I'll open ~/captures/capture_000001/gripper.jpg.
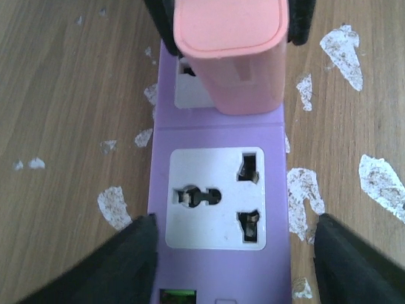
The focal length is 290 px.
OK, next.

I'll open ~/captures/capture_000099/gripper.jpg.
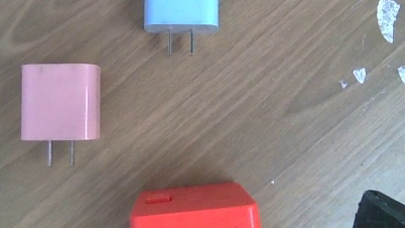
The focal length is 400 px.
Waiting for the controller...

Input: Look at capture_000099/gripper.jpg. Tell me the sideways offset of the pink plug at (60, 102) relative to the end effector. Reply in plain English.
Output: Roughly 2.2 inches to the left for the pink plug at (60, 102).
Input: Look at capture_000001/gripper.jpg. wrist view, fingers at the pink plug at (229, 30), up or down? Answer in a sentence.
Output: The gripper should go up.
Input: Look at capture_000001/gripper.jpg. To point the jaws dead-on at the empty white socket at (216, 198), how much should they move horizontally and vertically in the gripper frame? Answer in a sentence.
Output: Go 0.2 inches to the left and 0.3 inches up.
